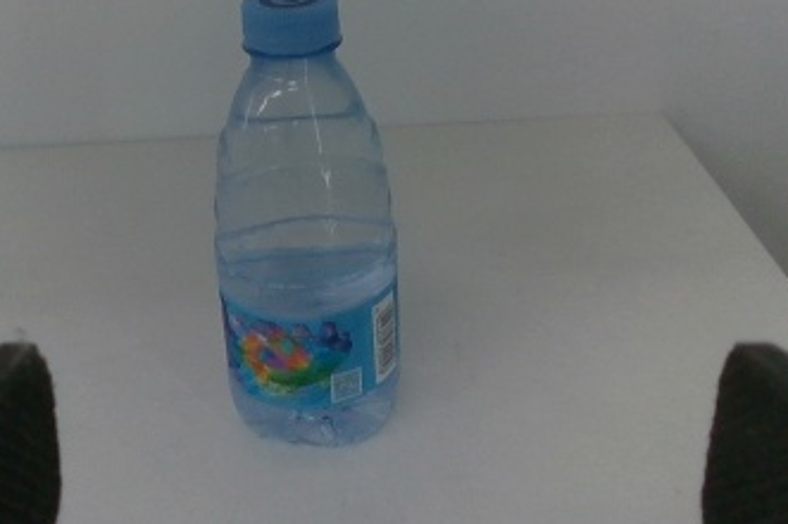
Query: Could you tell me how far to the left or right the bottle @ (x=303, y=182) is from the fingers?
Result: 1.5 centimeters to the left to line up with the bottle @ (x=303, y=182).
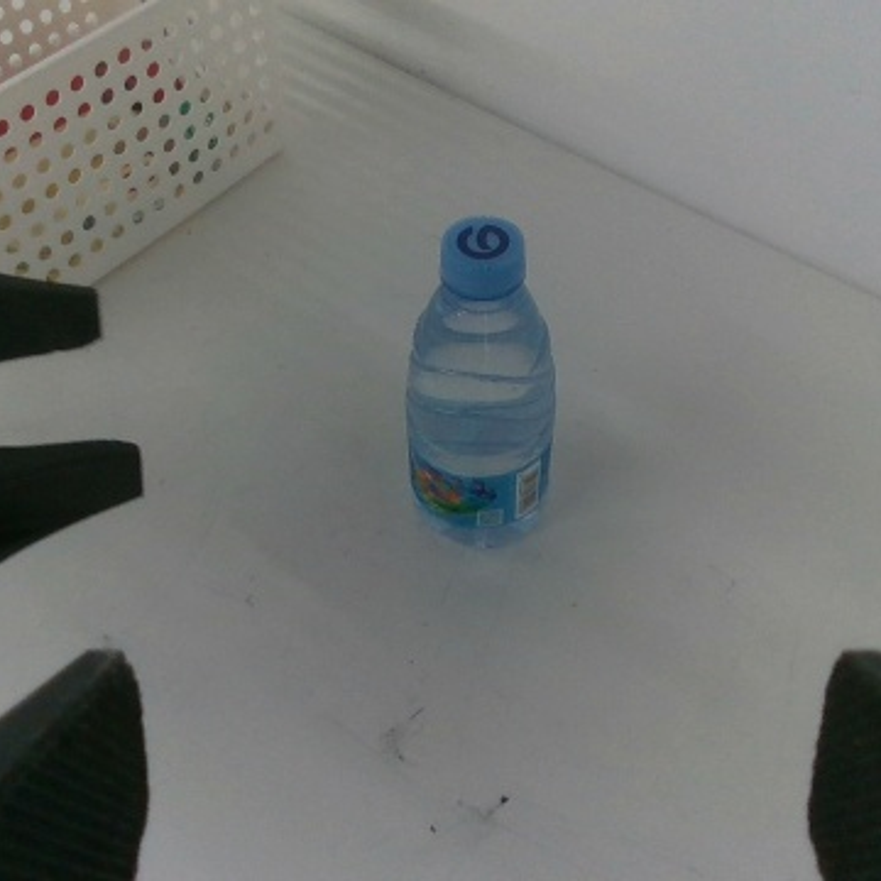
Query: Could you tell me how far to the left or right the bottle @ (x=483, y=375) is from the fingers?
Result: 1.6 centimeters to the right to line up with the bottle @ (x=483, y=375).
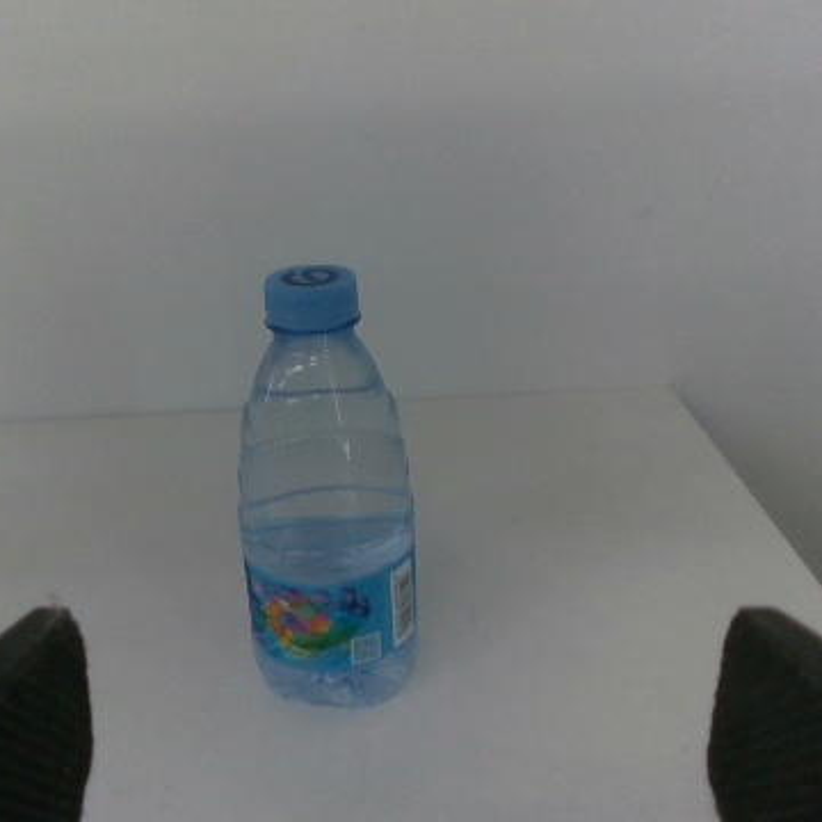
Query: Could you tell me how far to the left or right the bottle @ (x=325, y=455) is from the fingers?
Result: 1.5 centimeters to the left to line up with the bottle @ (x=325, y=455).
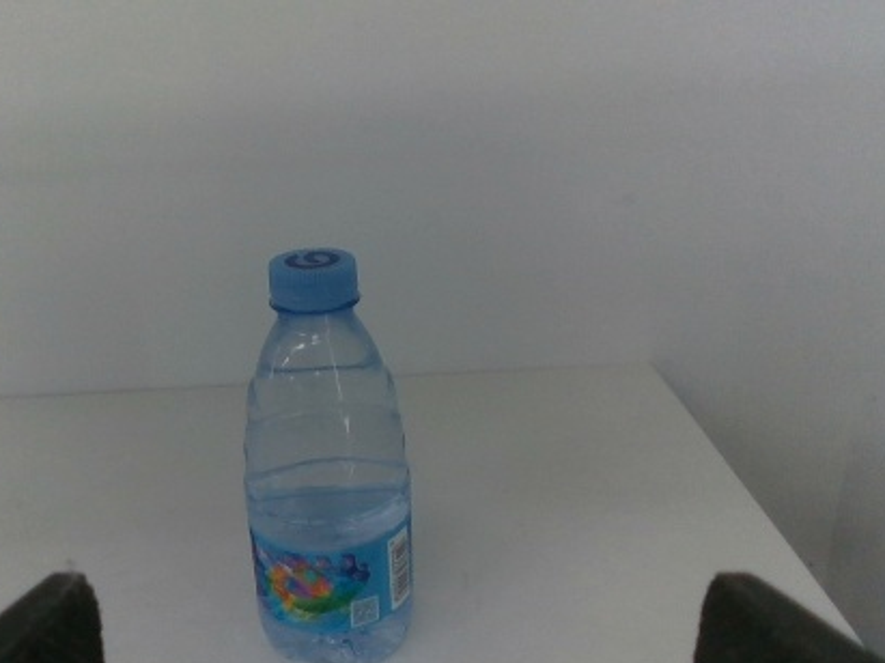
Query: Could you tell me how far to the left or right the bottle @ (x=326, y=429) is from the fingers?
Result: 1.5 centimeters to the left to line up with the bottle @ (x=326, y=429).
